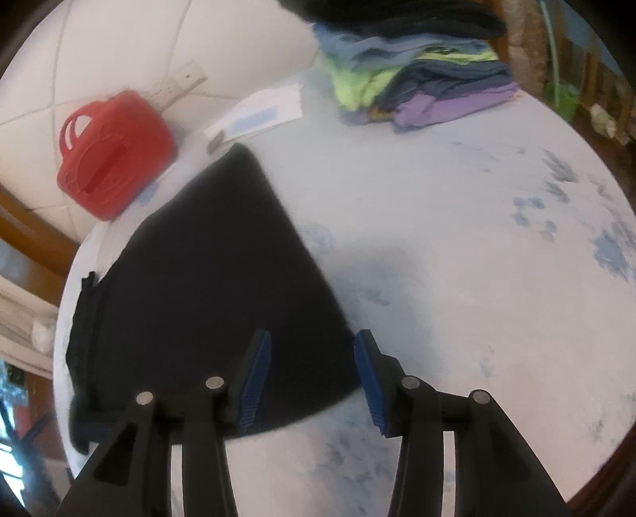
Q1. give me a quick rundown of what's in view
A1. A gripper is over a table with a pale floral cloth, with dark fabric laid out on it, a stack of folded cloths and a red container with a handle near the wall.

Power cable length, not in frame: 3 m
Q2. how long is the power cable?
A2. The power cable is 3 m long.

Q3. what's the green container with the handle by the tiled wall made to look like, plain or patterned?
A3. It's red, not green, with a raised pattern.

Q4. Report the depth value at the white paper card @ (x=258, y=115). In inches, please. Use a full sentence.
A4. The camera depth at the white paper card @ (x=258, y=115) is 15.7 inches.

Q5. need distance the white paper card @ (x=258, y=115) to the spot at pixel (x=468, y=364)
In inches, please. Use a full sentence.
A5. Taking depth into account, the white paper card @ (x=258, y=115) and the spot at pixel (x=468, y=364) are 19.7 inches apart.

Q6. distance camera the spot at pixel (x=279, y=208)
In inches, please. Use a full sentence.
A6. The spot at pixel (x=279, y=208) lies at roughly 10.6 inches from the camera.

